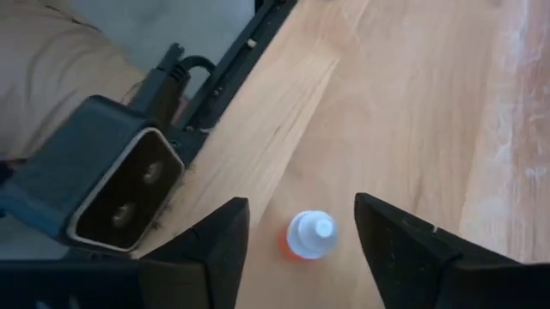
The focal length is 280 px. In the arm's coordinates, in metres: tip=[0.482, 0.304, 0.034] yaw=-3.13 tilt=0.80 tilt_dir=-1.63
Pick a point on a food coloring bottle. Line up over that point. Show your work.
Food coloring bottle: at (307, 236)
Spot straight below the gripper: (293, 219)
Offset right in the picture ≈ -0.001 m
Offset up in the picture ≈ -0.015 m
Picture right, in the arm's axes = (cos(yaw), sin(yaw)) = (cos(-3.13), sin(-3.13)) = (-1.000, -0.012)
Picture up, in the arm's axes = (-sin(yaw), cos(yaw)) = (0.012, -1.000)
Move = offset right × picture right + offset up × picture up = -0.001 × (-1.000, -0.012) + (-0.015) × (0.012, -1.000) = (0.001, 0.015) m
Target = tip + move = (0.482, 0.304) + (0.001, 0.015) = (0.483, 0.319) m
Length of the move = √(0.001² + 0.015²) = 0.015 m
Lined up already (within 0.02 m)? 0.015 < 0.02, so yes
